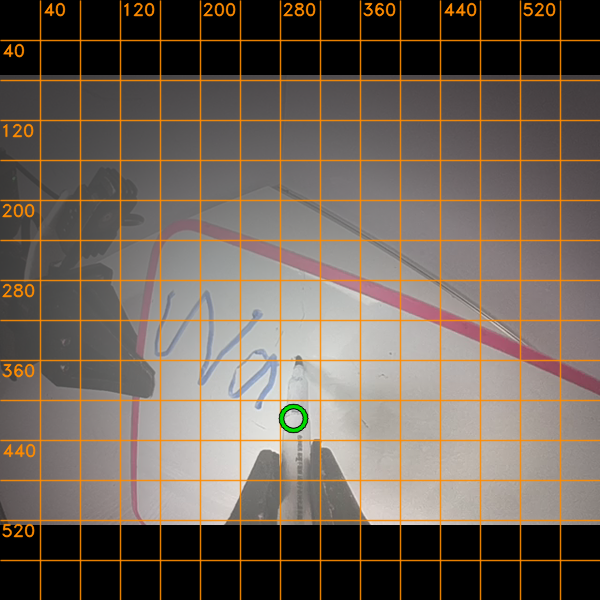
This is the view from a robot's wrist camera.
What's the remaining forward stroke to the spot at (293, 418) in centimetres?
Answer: Looks like 1.6 cm.
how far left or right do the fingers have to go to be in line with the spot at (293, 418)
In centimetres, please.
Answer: Best guess: 0.2 cm to the left.
